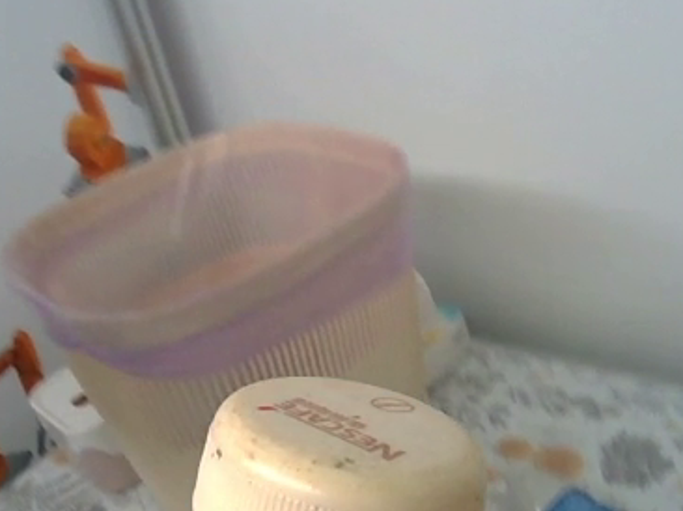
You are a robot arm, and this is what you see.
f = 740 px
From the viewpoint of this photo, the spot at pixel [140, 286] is 598 millimeters away.
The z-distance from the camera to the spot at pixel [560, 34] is 636 millimeters.
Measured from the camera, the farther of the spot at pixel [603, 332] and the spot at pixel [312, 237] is the spot at pixel [603, 332].
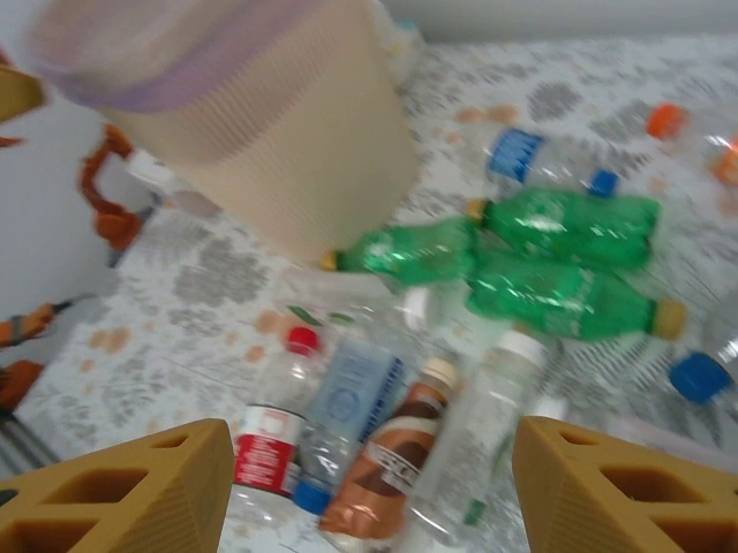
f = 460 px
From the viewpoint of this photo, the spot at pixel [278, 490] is 363 millimeters away.
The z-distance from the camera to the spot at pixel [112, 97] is 297 millimeters.
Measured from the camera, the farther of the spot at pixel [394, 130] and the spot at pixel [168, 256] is the spot at pixel [168, 256].
